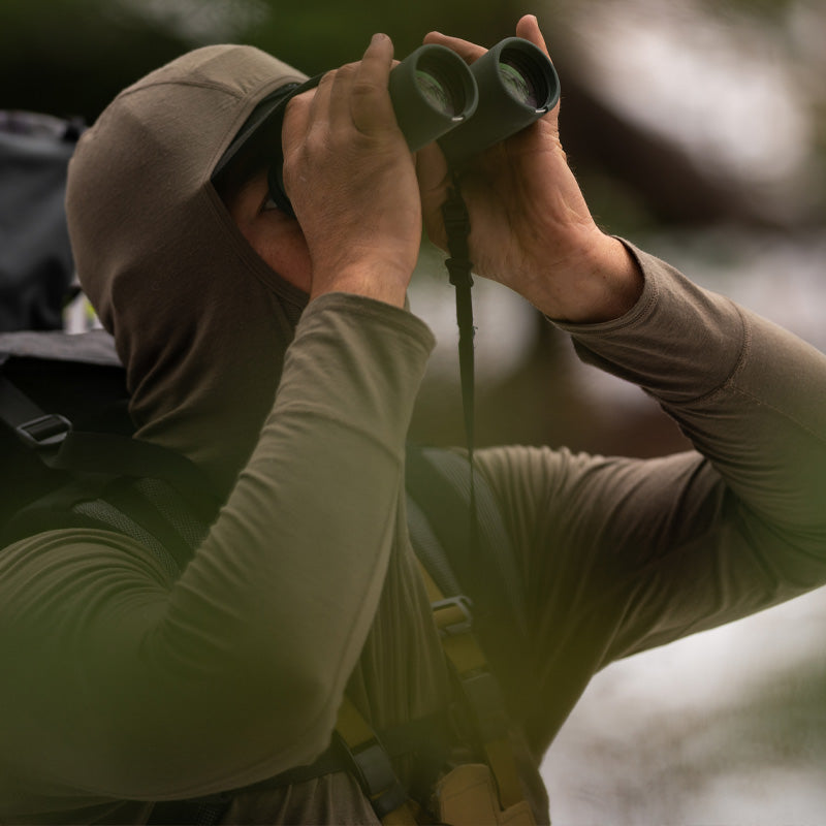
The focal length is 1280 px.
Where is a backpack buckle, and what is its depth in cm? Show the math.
Position in the image: (44, 431)
Endpoints: (18, 436), (70, 425)
Apparent size = sqrt((70 - 18)^2 + (436 - 425)^2) = 53 px
True size ≈ 3.5 cm
Distance = focal length * true size / apparent size = 1280 * 3.5 / 53 = 84.5 cm
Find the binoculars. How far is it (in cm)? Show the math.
Position in the image: (459, 99)
Endpoints: (276, 159), (554, 70)
Apparent size = sqrt((554 - 276)^2 + (159 - 70)^2) = 292 px
True size ≈ 16.5 cm
Distance = focal length * true size / apparent size = 1280 * 16.5 / 292 = 72.3 cm
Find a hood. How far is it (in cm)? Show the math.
Position in the image: (184, 256)
Endpoints: (162, 67), (224, 491)
Apparent size = sqrt((224 - 162)^2 + (491 - 67)^2) = 429 px
True size ≈ 28.8 cm
Distance = focal length * true size / apparent size = 1280 * 28.8 / 429 = 85.9 cm
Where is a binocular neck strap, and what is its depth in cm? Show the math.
Position in the image: (464, 319)
Endpoints: (454, 173), (473, 548)
Apparent size = sqrt((473 - 454)^2 + (548 - 173)^2) = 375 px
True size ≈ 22.5 cm
Distance = focal length * true size / apparent size = 1280 * 22.5 / 375 = 76.8 cm
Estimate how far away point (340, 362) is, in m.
0.680
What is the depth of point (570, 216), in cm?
81.9
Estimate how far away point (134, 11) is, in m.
0.836
